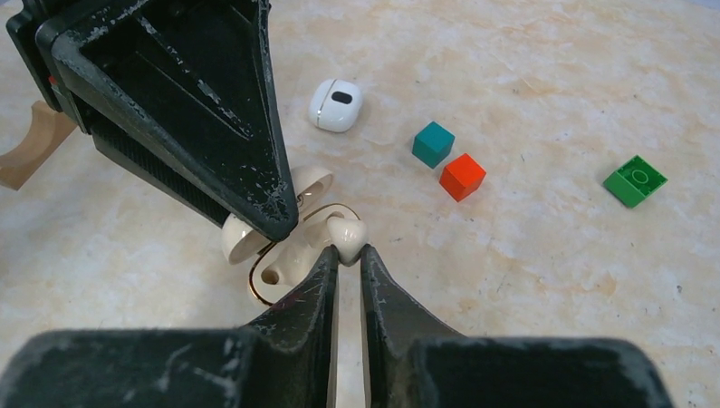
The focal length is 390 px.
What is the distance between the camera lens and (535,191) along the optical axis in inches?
13.37

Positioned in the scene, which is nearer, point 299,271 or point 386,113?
point 299,271

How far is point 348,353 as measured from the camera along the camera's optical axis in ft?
0.892

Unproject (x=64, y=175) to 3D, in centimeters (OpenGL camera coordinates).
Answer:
(-25.4, 2.5, -33.5)

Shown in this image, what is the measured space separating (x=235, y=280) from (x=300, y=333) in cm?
23.8

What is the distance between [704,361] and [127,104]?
0.378 m

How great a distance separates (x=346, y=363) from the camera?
0.268m

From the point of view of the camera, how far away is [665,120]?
384mm

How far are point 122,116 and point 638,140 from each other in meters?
0.426

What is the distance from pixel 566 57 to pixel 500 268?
0.270 m

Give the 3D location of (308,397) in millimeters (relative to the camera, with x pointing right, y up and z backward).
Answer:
(-7, -26, -53)

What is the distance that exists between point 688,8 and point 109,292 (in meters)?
0.692

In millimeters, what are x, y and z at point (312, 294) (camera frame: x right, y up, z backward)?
(-12, -22, -97)

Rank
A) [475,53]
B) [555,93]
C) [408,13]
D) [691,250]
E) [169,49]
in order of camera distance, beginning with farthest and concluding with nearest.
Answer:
[408,13] > [475,53] > [555,93] > [691,250] > [169,49]

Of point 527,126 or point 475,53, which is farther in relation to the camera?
point 475,53

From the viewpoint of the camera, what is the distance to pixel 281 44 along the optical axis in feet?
1.382

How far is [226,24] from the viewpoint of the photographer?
0.138 metres

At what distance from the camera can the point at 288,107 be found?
1.242 ft

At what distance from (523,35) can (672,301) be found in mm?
308

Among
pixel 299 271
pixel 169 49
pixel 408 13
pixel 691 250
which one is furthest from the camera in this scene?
pixel 408 13

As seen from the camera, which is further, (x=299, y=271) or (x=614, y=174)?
(x=614, y=174)

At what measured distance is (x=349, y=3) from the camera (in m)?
0.459

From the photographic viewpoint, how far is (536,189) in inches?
13.42
